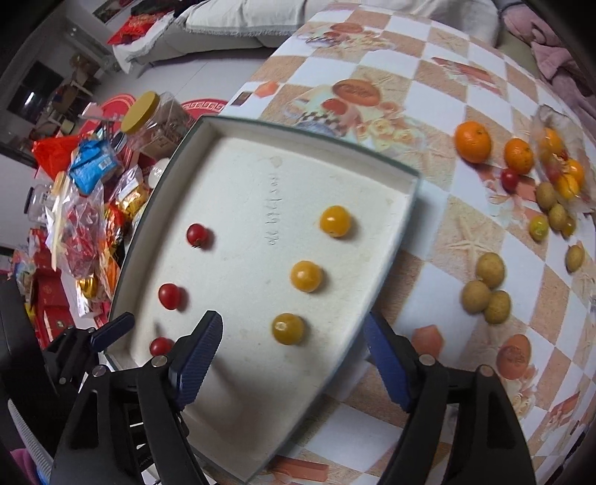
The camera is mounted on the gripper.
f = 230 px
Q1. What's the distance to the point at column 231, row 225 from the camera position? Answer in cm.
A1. I'd estimate 19.5 centimetres.

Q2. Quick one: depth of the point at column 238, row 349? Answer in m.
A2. Estimated at 0.176 metres.

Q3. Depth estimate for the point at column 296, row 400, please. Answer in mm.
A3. About 160 millimetres.

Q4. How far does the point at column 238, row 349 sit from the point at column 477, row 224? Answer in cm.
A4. Roughly 22.7 centimetres in a straight line.

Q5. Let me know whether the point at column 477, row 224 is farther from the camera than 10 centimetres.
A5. Yes

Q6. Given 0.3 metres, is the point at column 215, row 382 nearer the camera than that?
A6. Yes

